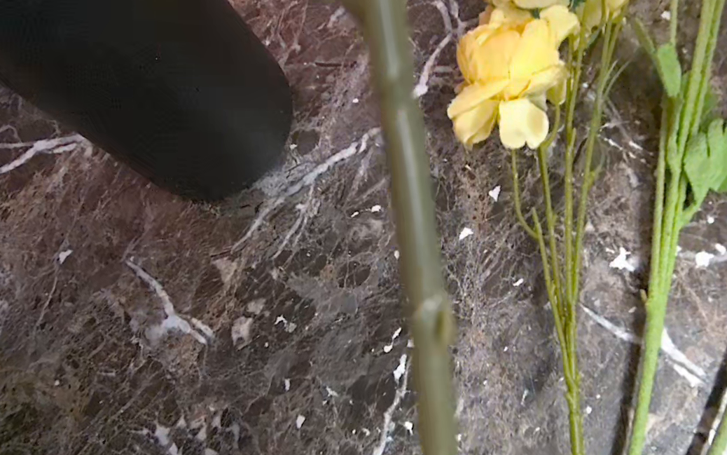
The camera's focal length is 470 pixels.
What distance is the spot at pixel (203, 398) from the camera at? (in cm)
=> 28.0 cm
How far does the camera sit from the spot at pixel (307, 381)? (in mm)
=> 268 mm
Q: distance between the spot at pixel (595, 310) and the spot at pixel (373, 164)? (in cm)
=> 15.2 cm
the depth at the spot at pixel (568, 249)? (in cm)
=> 23.1 cm
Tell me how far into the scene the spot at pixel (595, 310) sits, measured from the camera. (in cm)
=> 23.6 cm
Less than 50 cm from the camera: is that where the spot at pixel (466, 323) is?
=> yes
